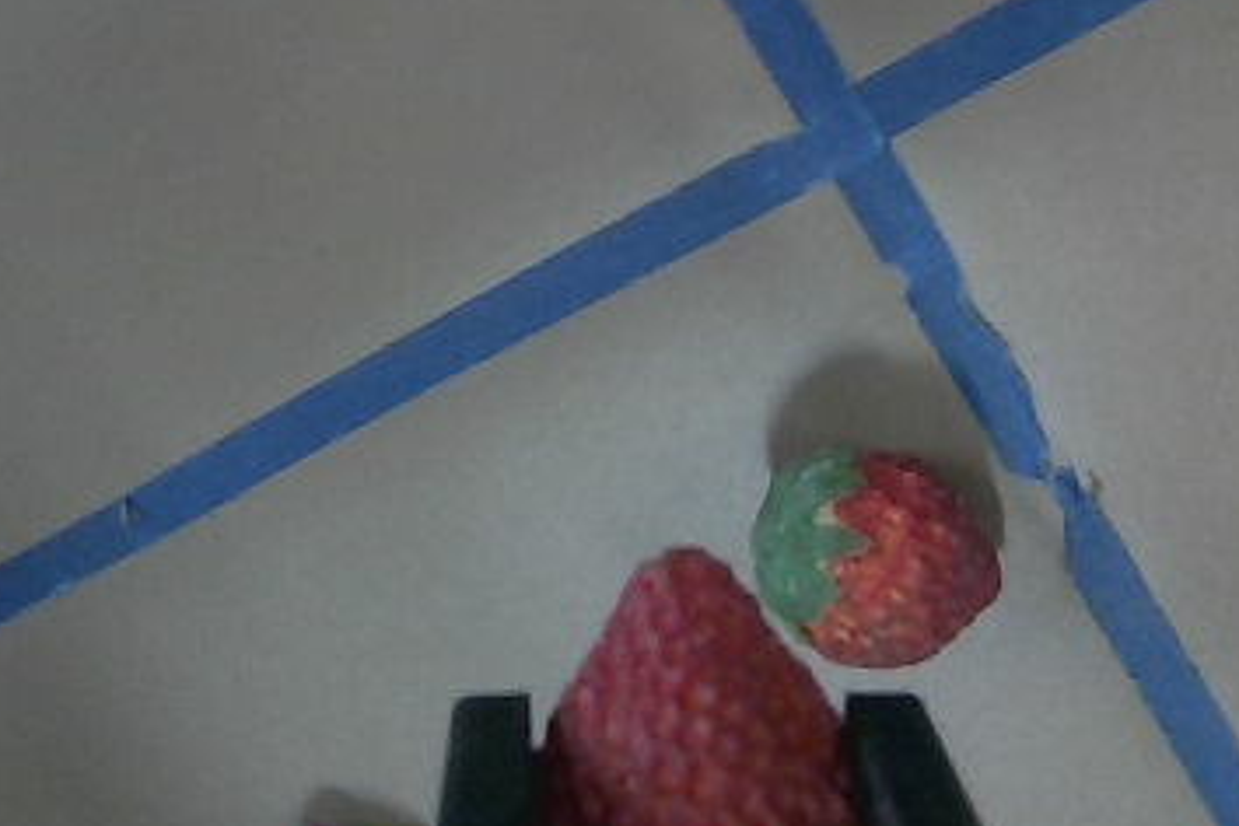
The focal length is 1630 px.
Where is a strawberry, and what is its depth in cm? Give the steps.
Location: (694, 775)
Edges: (544, 777), (845, 777)
Span in pixels = 845 − 544 = 301 px
Real span ≈ 2.6 cm
Distance from the camera = focal length × real span ÷ span in pixels = 1630 × 2.6 ÷ 301 = 14.1 cm
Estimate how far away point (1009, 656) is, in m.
0.257
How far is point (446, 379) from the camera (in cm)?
25.8
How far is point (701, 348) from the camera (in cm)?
24.9
